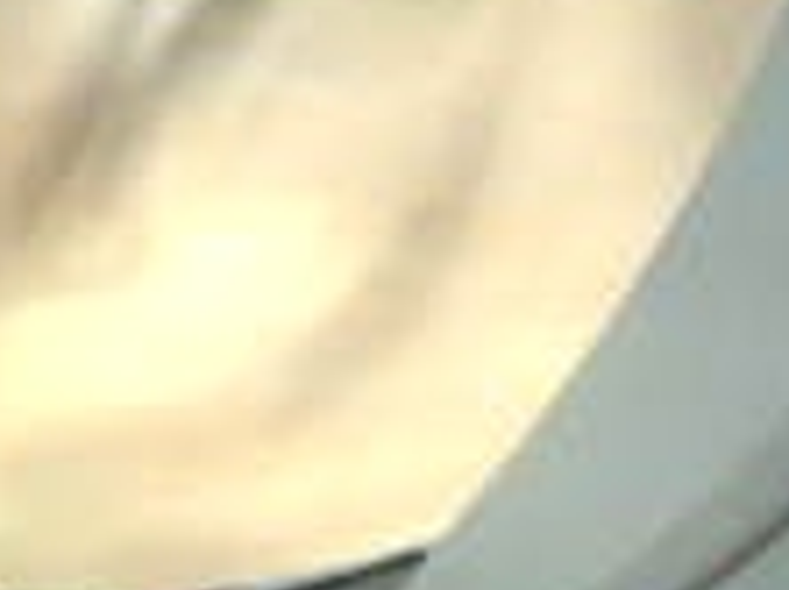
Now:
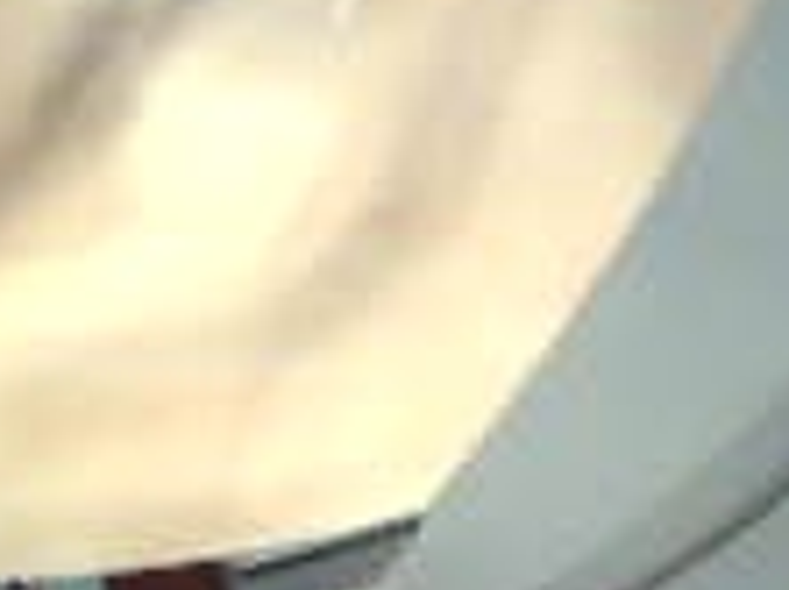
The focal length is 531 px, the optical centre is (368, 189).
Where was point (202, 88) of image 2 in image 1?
[213, 122]
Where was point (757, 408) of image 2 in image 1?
[764, 431]
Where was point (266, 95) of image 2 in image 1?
[277, 129]
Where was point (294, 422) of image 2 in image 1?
[303, 458]
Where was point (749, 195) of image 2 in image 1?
[751, 217]
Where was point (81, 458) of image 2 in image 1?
[85, 496]
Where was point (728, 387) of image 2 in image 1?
[735, 410]
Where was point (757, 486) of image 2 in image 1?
[766, 509]
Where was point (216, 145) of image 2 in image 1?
[227, 179]
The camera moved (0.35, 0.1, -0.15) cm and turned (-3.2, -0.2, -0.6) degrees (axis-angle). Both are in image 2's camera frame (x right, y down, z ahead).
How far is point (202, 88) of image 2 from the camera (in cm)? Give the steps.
Same point in image 1: (213, 122)
Lens distortion: small
With the camera's turn undone = (213, 122) rotated by (3.2, 0.2, 0.6) degrees = (215, 90)
Parallax in x = 215 - 202 = 13 px
Pixels from centre = 215 - 368 = -153 px
Depth = (focal length * move right - pixels from centre * move ahead) / parallax = (531 * 0.35 - (-153) * (-0.15)) / 13 = (185.85 - 22.95) / 13 = 162.9 / 13 = 12.5 cm
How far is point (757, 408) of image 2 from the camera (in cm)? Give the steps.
Same point in image 1: (764, 431)
Lens distortion: too large to triangulate
Depth ≈ 52.4 cm
